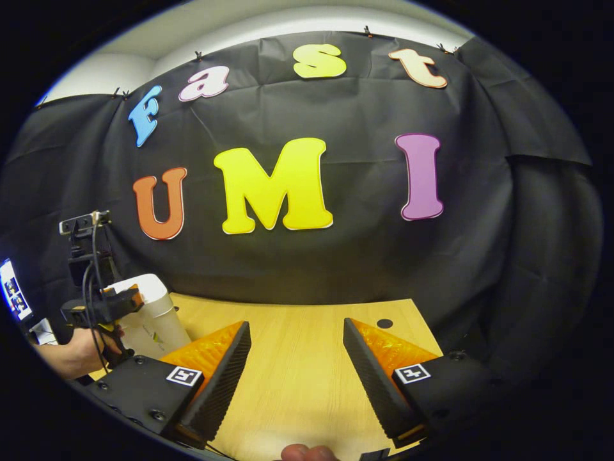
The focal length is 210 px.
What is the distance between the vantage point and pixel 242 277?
703 mm

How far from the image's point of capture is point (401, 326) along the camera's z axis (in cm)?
55.9

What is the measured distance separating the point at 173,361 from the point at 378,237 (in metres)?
0.617

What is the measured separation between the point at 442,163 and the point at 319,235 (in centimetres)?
49.1

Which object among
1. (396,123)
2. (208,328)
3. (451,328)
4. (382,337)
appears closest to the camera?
(382,337)

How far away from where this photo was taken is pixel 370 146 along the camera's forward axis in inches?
21.59

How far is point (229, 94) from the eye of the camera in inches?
22.15

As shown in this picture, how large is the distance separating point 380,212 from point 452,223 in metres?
0.282

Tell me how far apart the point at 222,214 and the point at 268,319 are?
0.449 metres

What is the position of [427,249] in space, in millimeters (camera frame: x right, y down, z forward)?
(414, 69, 609)

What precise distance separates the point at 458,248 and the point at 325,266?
1.642 ft

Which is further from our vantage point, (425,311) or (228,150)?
(425,311)

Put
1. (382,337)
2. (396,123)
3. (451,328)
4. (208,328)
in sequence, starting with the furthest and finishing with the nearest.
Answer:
(451,328) > (208,328) > (396,123) > (382,337)

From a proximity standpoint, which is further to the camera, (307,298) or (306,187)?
(307,298)

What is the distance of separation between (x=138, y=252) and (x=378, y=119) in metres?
1.146

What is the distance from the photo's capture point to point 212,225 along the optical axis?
2.130ft

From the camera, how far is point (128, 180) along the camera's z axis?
0.627 m

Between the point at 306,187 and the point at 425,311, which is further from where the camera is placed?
the point at 425,311

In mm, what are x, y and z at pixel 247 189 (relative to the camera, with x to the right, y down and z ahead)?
(-182, -144, 606)

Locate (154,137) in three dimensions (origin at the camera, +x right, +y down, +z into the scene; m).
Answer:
(-0.628, -0.450, 0.586)

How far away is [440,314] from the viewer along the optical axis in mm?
669

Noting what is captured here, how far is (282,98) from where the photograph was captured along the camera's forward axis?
21.94 inches

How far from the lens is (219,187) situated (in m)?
0.617
